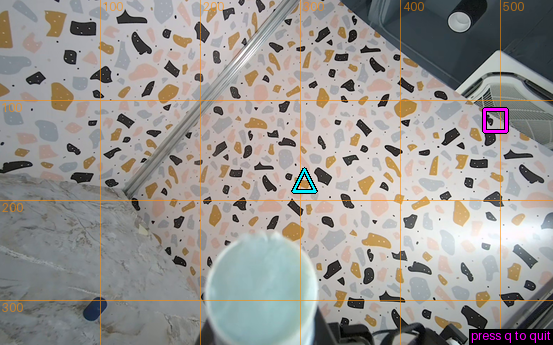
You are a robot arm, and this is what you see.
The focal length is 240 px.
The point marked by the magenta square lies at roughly 710 millimeters from the camera.
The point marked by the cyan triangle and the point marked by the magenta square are 567 millimeters apart.
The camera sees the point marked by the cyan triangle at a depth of 747 millimeters.
